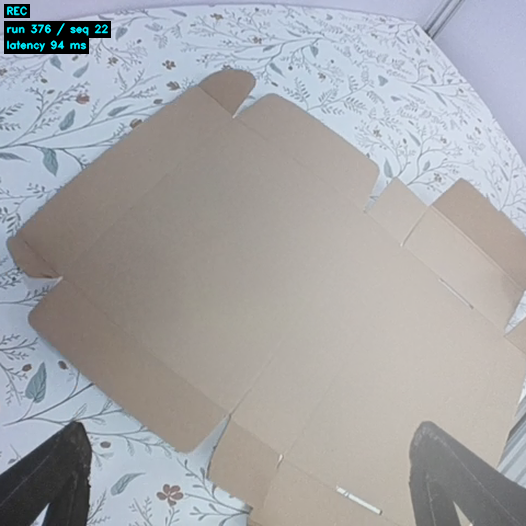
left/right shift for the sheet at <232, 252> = Left: 0.016 m.
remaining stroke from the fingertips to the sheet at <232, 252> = 0.246 m.
